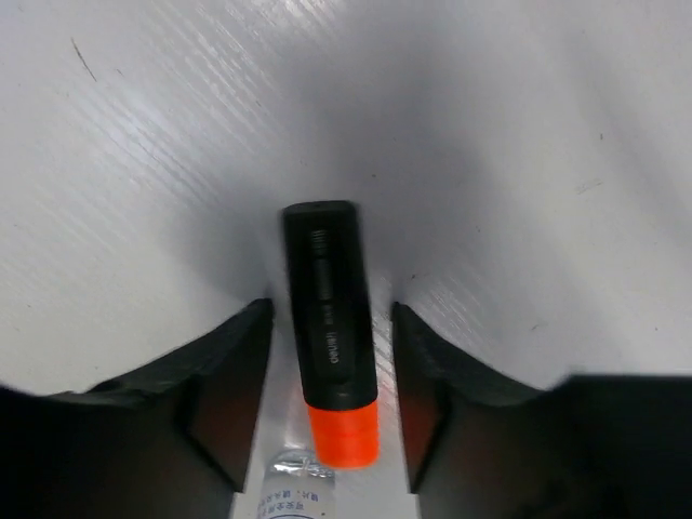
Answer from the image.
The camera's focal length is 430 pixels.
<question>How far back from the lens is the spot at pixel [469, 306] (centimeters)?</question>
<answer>The distance between the lens and the spot at pixel [469, 306] is 14.7 cm.</answer>
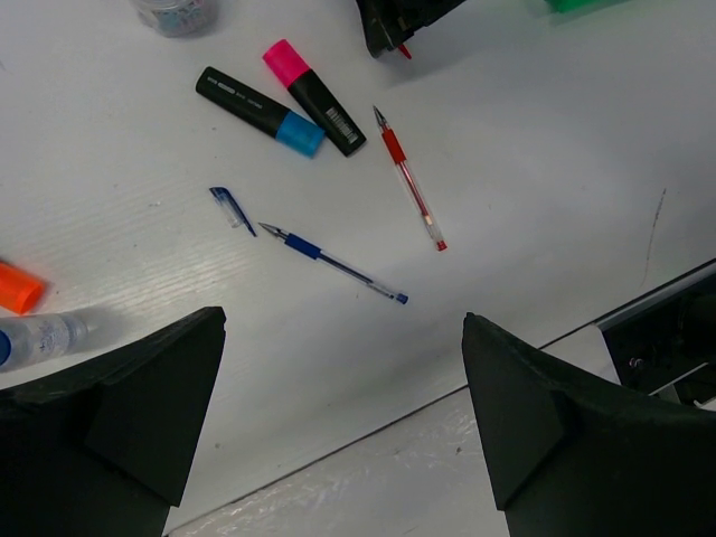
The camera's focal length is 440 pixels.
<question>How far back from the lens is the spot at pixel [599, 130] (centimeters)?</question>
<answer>The distance between the lens and the spot at pixel [599, 130] is 42.2 cm.</answer>
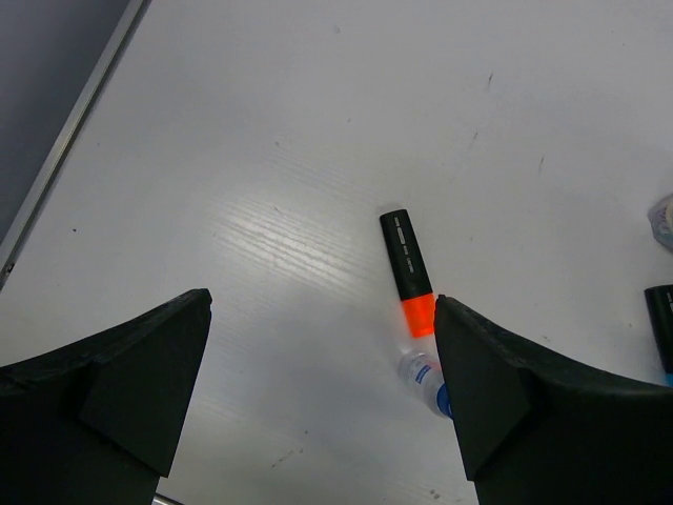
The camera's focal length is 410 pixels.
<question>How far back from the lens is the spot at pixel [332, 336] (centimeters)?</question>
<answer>The distance between the lens and the spot at pixel [332, 336] is 33.9 cm.</answer>
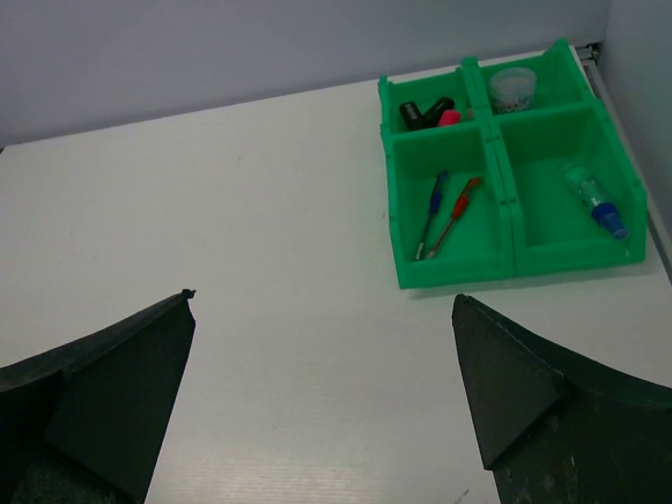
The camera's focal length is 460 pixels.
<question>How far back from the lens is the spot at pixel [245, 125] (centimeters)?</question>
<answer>The distance between the lens and the spot at pixel [245, 125] is 76.7 cm.</answer>
